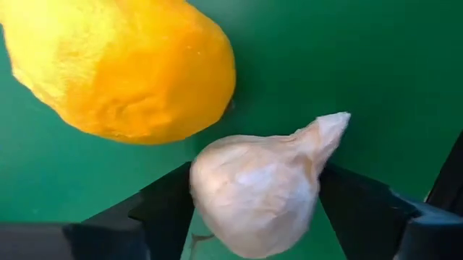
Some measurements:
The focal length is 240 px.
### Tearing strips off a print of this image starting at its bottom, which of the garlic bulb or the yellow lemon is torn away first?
the garlic bulb

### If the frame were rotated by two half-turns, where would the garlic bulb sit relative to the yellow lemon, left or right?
right

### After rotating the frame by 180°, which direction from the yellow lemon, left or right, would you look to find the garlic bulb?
left

